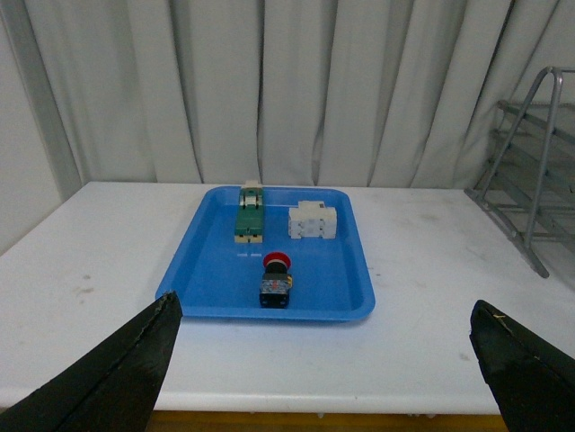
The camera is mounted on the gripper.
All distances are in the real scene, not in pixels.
Could you work out the distance between the spot at x=155, y=219 and the spot at x=311, y=13?
Answer: 42.3 centimetres.
please estimate depth for the spot at x=208, y=322
Answer: 43.4 centimetres.
How much distance separates the camera from the spot at x=179, y=68?
Answer: 61.0 centimetres.
Need depth of the spot at x=241, y=64 from the camera.
Answer: 59.8 centimetres.
Do you think the spot at x=311, y=13 or the spot at x=155, y=219 is closer to the camera?
Answer: The spot at x=311, y=13.
